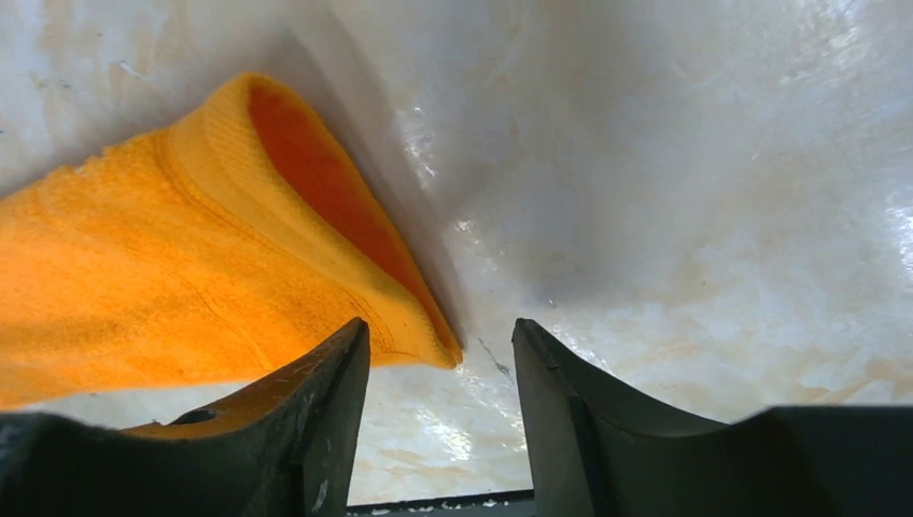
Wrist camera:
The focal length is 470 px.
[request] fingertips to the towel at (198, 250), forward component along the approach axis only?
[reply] Close to 3.8 centimeters.
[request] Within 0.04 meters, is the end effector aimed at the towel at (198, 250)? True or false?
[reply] False.
